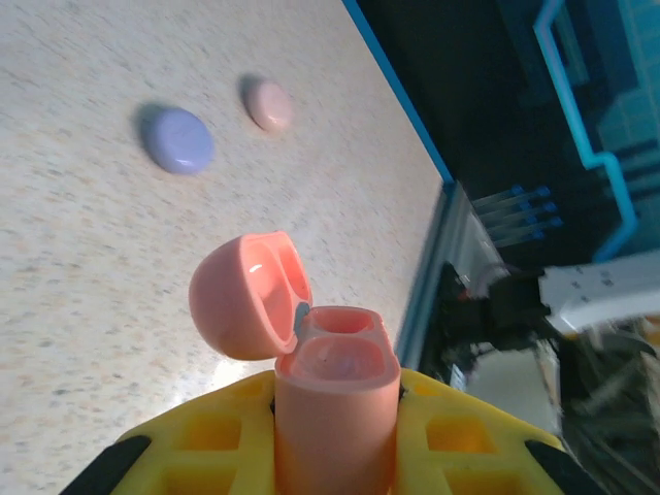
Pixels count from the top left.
Please tell me whether the spot at column 517, row 218 or the spot at column 277, row 72 is farther from the camera.

the spot at column 517, row 218

What's the depth to the spot at column 33, row 190? No need to be exact.

22 centimetres

is the spot at column 296, row 124 nearer to camera compared to the spot at column 227, row 209
Return a boolean.

false

Tell me how far into the scene the spot at column 347, row 278 sits, measured from the camera. No need to be exact.

42 centimetres

What is the distance between the camera and the spot at column 241, row 63? No need to be exact.

38 centimetres

So how far is the spot at column 347, row 278 from the spot at column 227, row 209? No need to be exact.

16 centimetres

What is the distance between the spot at column 517, row 218 and the spot at column 241, row 63, measured point to point? No need to be exact.

60 centimetres

